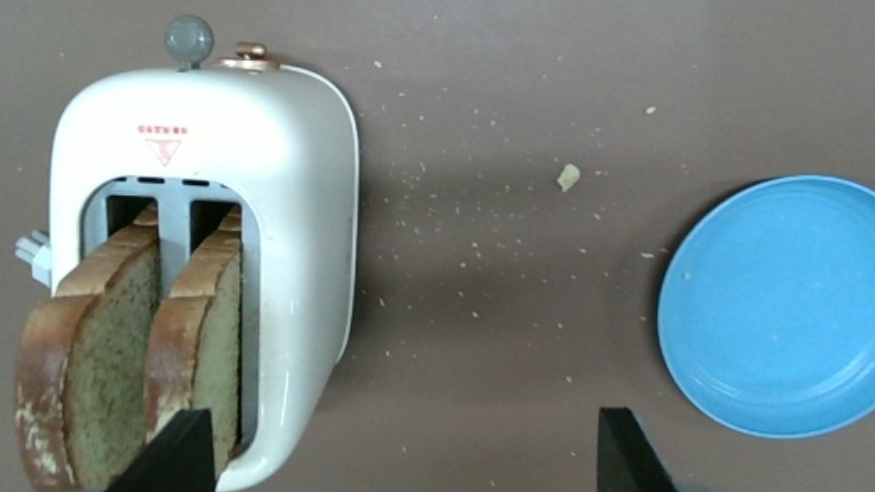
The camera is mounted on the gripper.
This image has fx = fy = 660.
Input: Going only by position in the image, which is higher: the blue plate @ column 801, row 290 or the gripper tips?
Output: the blue plate @ column 801, row 290
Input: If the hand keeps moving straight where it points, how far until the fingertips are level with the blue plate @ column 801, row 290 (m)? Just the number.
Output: 0.314
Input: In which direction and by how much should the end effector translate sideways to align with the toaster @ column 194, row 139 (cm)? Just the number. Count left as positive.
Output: 11.1
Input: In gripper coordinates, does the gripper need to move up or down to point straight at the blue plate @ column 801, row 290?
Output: down
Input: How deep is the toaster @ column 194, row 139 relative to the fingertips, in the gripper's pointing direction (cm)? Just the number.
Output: 15.1
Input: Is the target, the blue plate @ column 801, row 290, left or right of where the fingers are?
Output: right
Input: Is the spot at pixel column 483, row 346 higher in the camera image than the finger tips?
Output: yes
